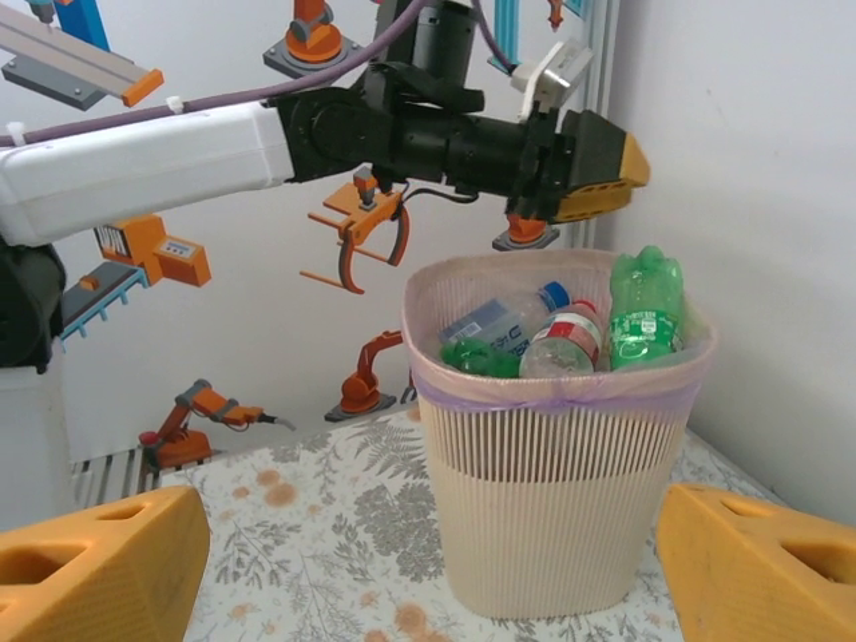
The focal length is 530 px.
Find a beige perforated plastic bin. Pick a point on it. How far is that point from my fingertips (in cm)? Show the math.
Where the fingertips would meet: pixel (432, 511), depth ≈ 9.4 cm
Beige perforated plastic bin: pixel (549, 468), depth ≈ 40.4 cm
Ahead = object depth − fingertip depth = 40.4 − 9.4 = 31.0 cm
Right of the fingertips ≈ 9.1 cm
Down from the fingertips ≈ 8.0 cm
Total distance = √(ahead² + right² + down²) = √(31.0² + 9.1² + 8.0²) = 33.3 cm
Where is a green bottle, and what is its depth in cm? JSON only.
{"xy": [646, 284], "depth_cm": 45.4}
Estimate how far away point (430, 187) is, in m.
0.767
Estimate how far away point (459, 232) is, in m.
0.818
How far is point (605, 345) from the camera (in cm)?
50.5
